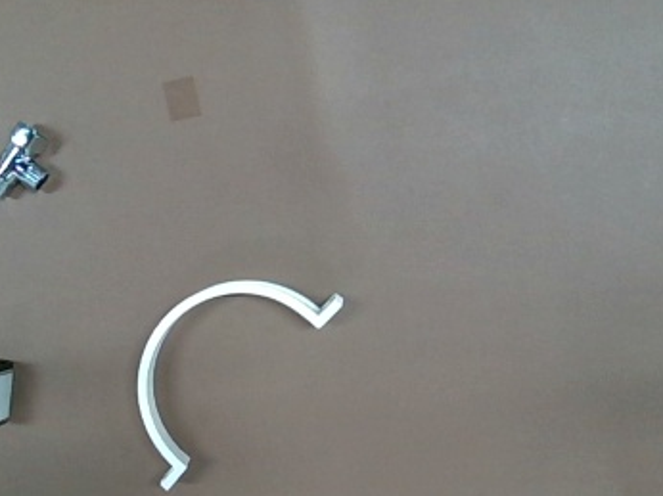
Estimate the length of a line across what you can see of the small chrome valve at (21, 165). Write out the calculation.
Physical size ≈ 3.5 cm
Edge pixels: (3, 155), (45, 179)
Size in pixels = √((45 - 3)² + (179 - 155)²) = 48 px
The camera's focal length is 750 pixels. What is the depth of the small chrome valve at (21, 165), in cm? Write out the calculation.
Depth = focal length × physical size / size in pixels = 750 × 3.5 / 48 = 54.7 cm
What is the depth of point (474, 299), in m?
0.568
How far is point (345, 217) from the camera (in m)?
0.564
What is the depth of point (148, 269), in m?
0.571
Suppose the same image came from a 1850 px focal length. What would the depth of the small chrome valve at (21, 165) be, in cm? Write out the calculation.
Depth = focal length × physical size / size in pixels = 1850 × 3.5 / 48 = 134.9 cm
